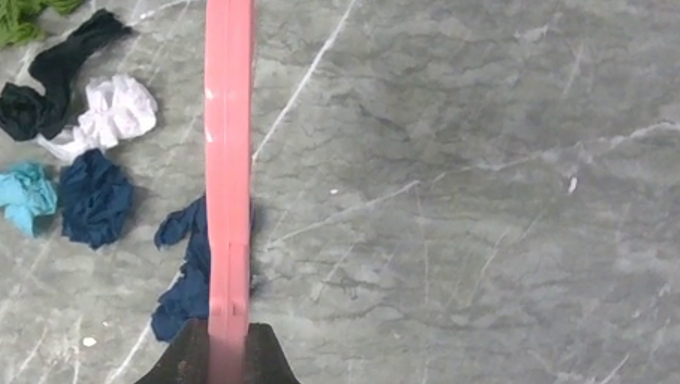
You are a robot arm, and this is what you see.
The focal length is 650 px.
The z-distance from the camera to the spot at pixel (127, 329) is 0.371 m.
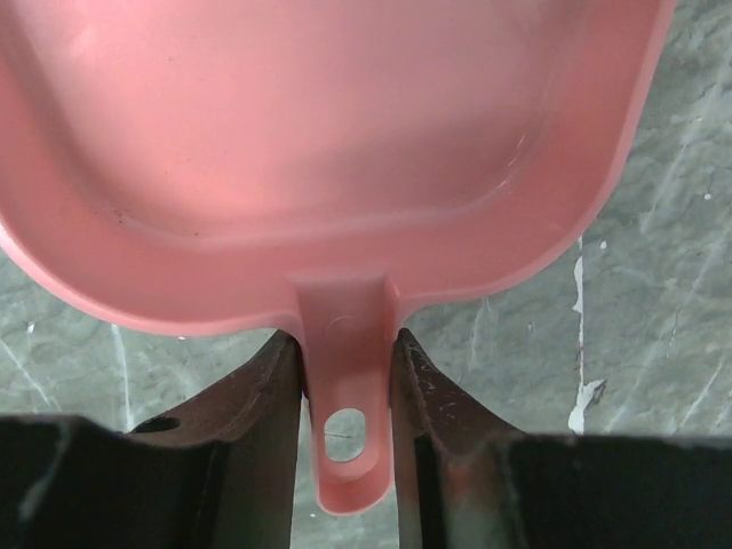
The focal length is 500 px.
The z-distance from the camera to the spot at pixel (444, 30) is 0.128 m.
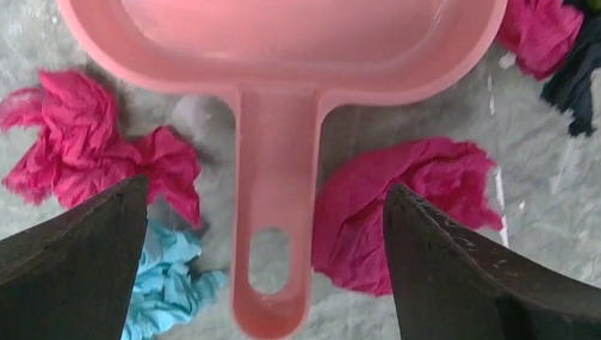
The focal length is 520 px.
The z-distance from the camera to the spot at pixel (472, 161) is 0.178 m.
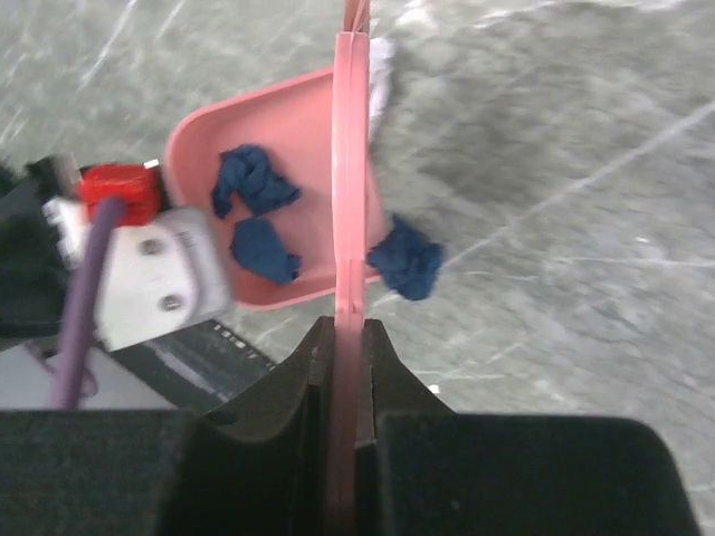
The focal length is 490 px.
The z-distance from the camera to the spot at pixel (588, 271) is 0.305 m.
